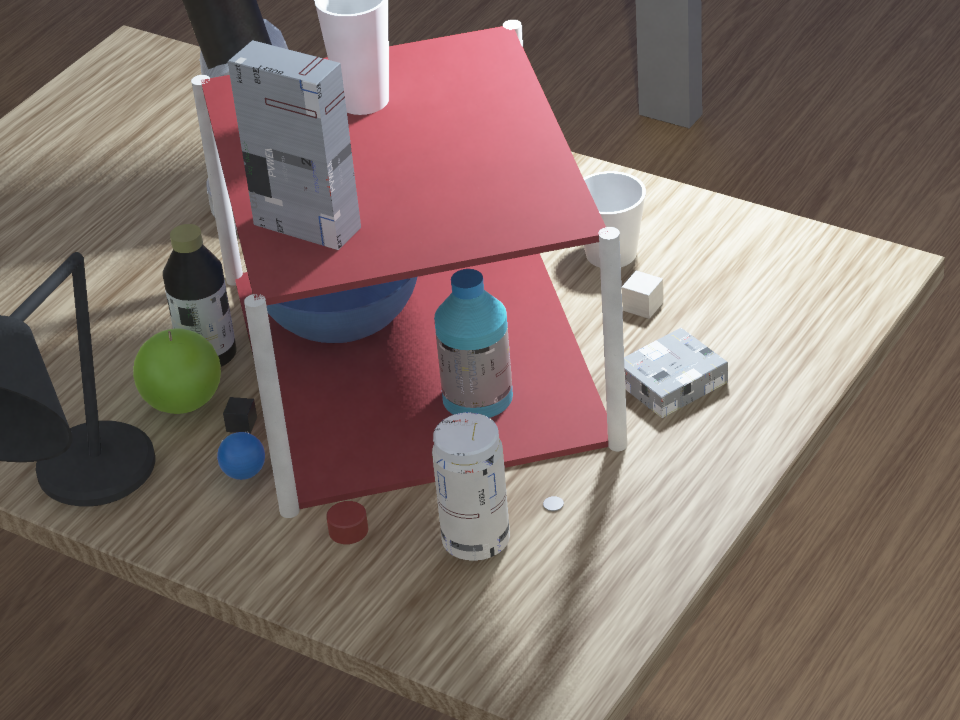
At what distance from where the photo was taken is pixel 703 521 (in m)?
2.06

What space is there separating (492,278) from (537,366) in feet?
0.50

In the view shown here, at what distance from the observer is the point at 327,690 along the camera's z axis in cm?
301.7

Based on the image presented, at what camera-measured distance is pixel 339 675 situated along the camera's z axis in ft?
9.96

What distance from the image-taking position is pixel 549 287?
233.1cm

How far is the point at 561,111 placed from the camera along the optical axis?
13.283ft

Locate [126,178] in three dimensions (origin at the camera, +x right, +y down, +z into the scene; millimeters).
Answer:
(-392, -202, 2551)

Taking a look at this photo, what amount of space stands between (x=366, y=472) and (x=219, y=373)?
191 millimetres

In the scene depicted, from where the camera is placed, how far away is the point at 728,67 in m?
4.12

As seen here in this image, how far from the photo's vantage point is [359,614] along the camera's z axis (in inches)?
78.77

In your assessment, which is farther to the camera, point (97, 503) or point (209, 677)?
point (209, 677)

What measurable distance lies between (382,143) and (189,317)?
27.2 cm

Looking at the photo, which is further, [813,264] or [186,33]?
[186,33]

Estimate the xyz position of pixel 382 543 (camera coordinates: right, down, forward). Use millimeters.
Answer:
(-88, 165, 2068)

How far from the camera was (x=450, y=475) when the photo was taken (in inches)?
77.77

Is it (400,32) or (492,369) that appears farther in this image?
(400,32)

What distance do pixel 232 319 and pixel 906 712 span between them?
43.22 inches
